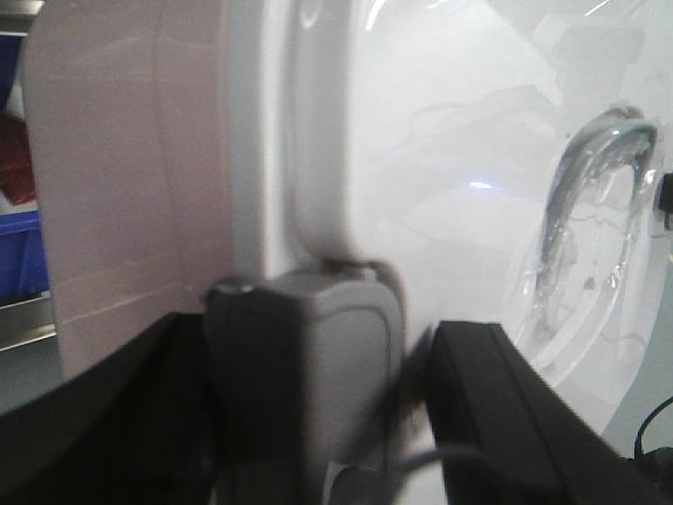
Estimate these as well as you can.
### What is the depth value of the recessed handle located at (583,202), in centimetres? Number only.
18.0

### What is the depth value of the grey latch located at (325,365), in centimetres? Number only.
8.8

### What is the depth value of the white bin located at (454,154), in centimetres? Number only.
11.7

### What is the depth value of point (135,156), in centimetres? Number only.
11.2

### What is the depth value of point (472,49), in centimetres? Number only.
11.3

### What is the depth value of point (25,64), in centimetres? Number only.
13.9

